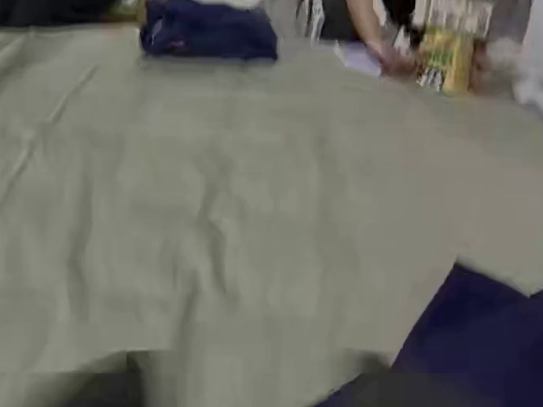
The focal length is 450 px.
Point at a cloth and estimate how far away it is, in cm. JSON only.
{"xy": [181, 27], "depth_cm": 79.0}
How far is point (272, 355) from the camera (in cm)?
32.2
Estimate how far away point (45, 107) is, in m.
0.617
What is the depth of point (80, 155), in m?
0.517
